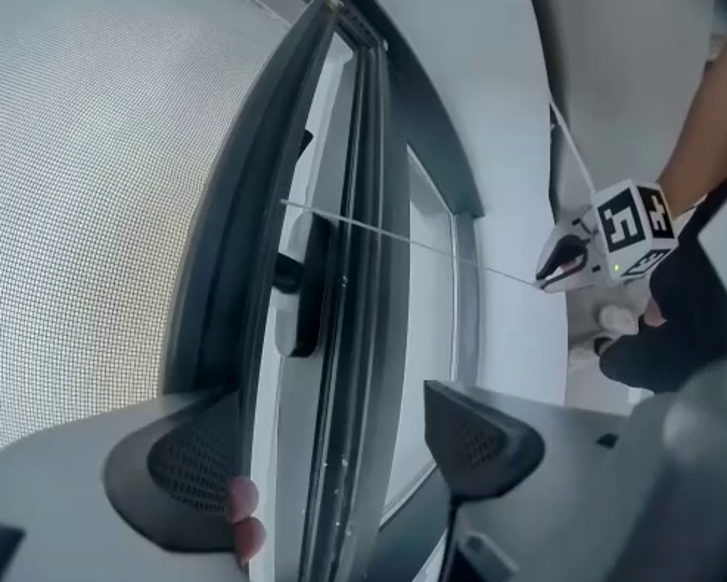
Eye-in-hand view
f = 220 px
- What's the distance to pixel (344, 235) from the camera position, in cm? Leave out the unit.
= 17.6
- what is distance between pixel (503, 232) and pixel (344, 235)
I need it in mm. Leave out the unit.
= 838
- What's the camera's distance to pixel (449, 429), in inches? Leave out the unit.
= 2.8
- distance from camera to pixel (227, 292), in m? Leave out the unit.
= 0.078
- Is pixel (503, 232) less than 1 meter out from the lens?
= Yes
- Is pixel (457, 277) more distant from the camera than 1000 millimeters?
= No
